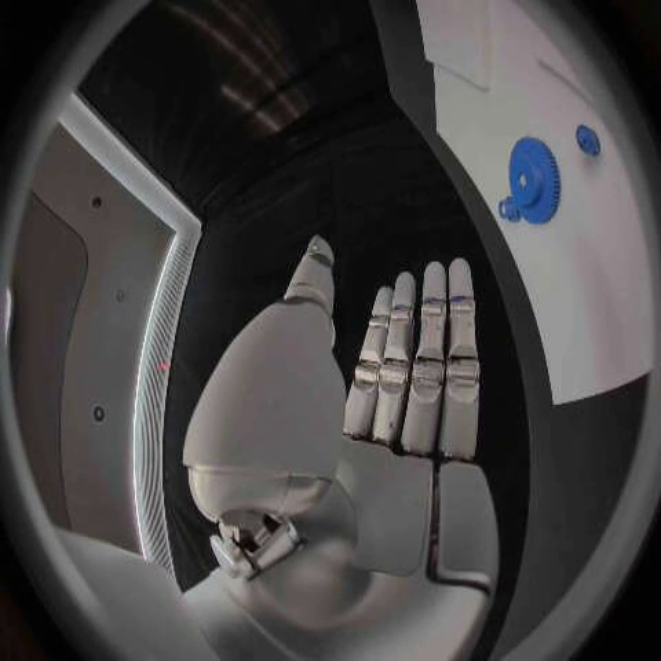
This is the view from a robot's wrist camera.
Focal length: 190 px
Prompt: Would you say the surface at (361, 194) or the surface at (219, 260) is farther from the camera?
Response: The surface at (219, 260), I'd say.

Prompt: How far away does the surface at (192, 340) sit from the point where this was shot?
Response: Estimated at 1.016 m.

Prompt: For this image, determine the depth of the surface at (175, 311).
Response: I'd estimate 1.148 m.

Prompt: Please tell me the depth of the surface at (295, 168) as seen from the camera.
Response: Depth: 1.078 m.

